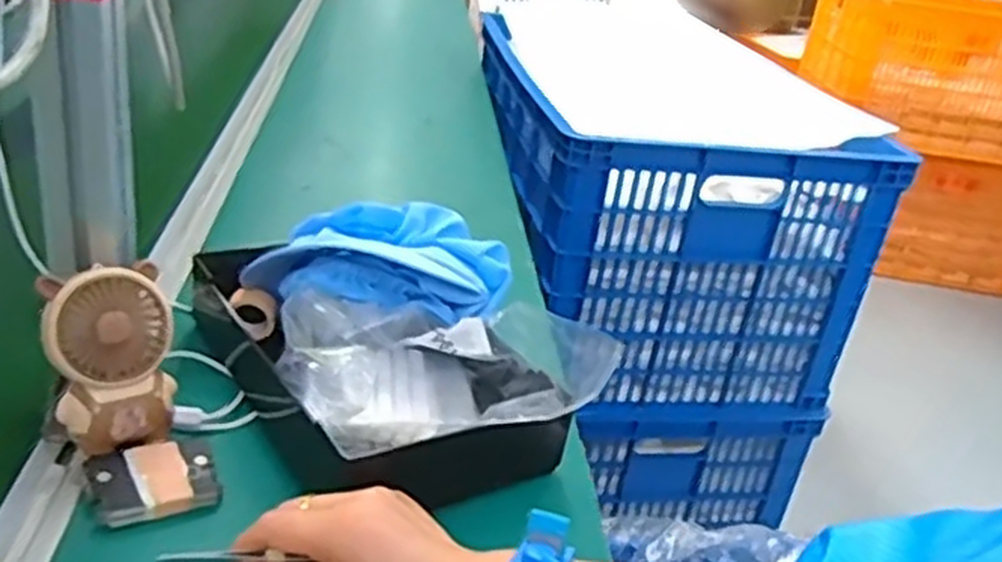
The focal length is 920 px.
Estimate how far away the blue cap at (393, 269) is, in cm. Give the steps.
Endpoints: (248, 264), (503, 295)
True size ≈ 18.2 cm
Size in pixels = √((503 - 248)² + (295 - 264)²) = 257 px
Distance = focal length · true size / size in pixels = 920 · 18.2 / 257 = 65.2 cm
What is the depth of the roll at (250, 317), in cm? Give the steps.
Endpoints: (256, 288), (256, 341)
True size ≈ 3.8 cm
Size in pixels = 341 - 288 = 53 px
Distance = focal length · true size / size in pixels = 920 · 3.8 / 53 = 66.0 cm
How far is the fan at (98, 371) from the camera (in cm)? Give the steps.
Endpoints: (106, 267), (106, 454)
True size ≈ 10.9 cm
Size in pixels = 454 - 267 = 187 px
Distance = focal length · true size / size in pixels = 920 · 10.9 / 187 = 53.6 cm
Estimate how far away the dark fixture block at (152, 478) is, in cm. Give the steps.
Endpoints: (90, 496), (214, 466)
True size ≈ 7.3 cm
Size in pixels = √((214 - 90)² + (496 - 466)²) = 128 px
Distance = focal length · true size / size in pixels = 920 · 7.3 / 128 = 52.5 cm
